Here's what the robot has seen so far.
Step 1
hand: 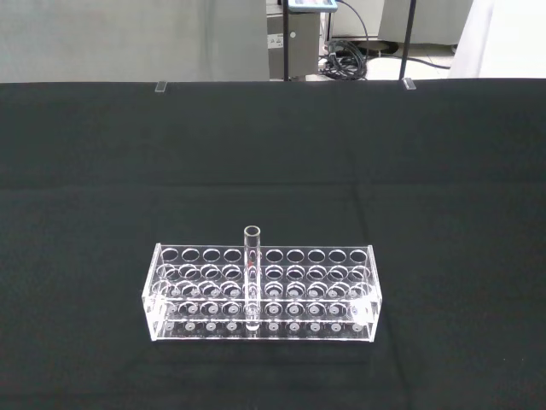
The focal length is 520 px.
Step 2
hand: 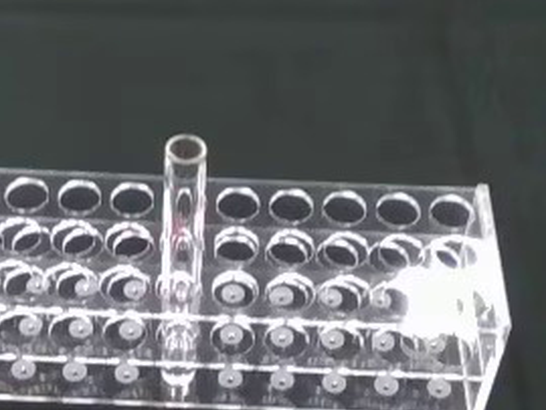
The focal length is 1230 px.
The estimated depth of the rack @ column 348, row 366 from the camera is 55.0cm.
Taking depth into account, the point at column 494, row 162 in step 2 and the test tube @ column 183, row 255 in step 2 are 24.3cm apart.
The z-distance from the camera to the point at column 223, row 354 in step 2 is 55.1cm.
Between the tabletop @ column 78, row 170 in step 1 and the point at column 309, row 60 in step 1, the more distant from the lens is the point at column 309, row 60 in step 1.
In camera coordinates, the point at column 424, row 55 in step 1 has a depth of 274.8cm.
